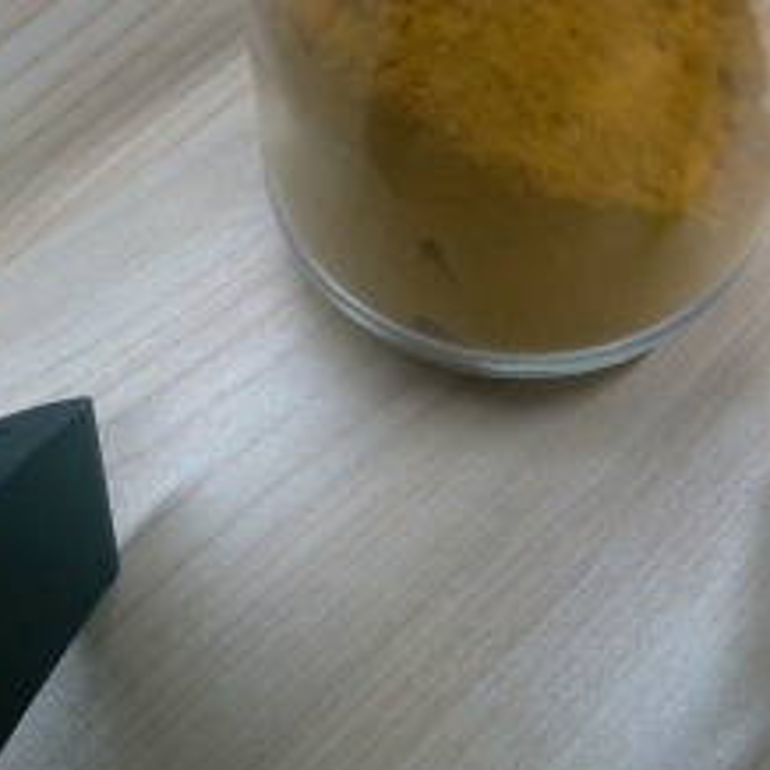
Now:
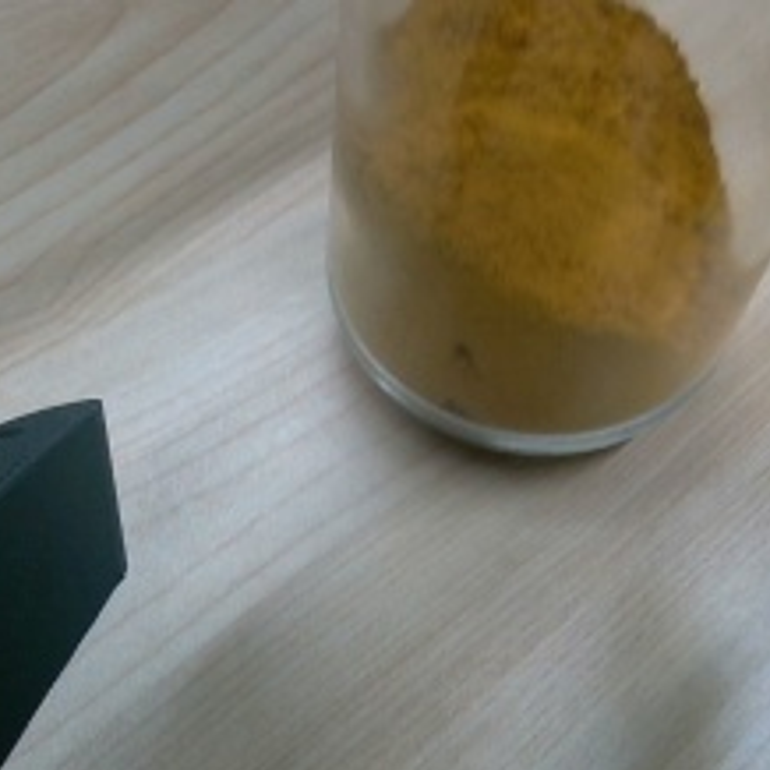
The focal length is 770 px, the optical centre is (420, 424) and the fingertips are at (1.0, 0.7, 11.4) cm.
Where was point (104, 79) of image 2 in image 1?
out of view
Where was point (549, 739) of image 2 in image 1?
[570, 725]
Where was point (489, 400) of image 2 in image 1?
[470, 313]
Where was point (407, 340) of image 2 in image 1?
[358, 241]
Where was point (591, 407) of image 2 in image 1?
[601, 313]
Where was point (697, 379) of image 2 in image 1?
[731, 270]
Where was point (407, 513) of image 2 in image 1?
[384, 461]
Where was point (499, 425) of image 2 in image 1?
[486, 345]
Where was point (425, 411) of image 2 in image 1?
[396, 334]
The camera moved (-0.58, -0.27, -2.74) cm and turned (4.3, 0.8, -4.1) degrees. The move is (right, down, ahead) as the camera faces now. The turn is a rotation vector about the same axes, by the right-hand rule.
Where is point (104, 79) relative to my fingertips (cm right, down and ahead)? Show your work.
In image 1: out of view, so can't triangulate
Estimated depth: about 20.5 cm
Right of the camera = (x - centre x) * depth / focal length = (104 - 420) * 20.5 / 770 = -8.4 cm
Down from the camera = (y - centre y) * depth / focal length = (79 - 424) * 20.5 / 770 = -9.2 cm
From the fingertips = (right, down, depth) - fingertips = (-8.4, -9.2, 20.5) - (1.0, 0.7, 11.4) = (-9.4, -9.9, 9.1) cm
Between the fingers? no
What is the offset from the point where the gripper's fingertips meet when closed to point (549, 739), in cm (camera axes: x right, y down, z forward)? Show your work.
In image 1: (570, 725)
Lens distortion: small
With the camera's turn undone = (570, 725) rotated by (-4.3, -0.8, 4.1) degrees = (539, 803)
Shift in y = 803 - 739 = 64 px
Pixels from centre = 803 - 424 = 379 px
Depth = (focal length * move down - pixels from centre * move ahead) / shift = (770 * (-0.27) - 379 * (-2.74)) / 64 = (-207.9 - (-1038.46)) / 64 = 830.56 / 64 = 13.0 cm
Right of the camera = (x - centre x) * depth / focal length = (549 - 420) * 13.0 / 770 = 2.2 cm
Down from the camera = (y - centre y) * depth / focal length = (739 - 424) * 13.0 / 770 = 5.3 cm
From the fingertips = (right, down, depth) - fingertips = (2.2, 5.3, 13.0) - (1.0, 0.7, 11.4) = (1.2, 4.6, 1.6) cm
Between the fingers? no
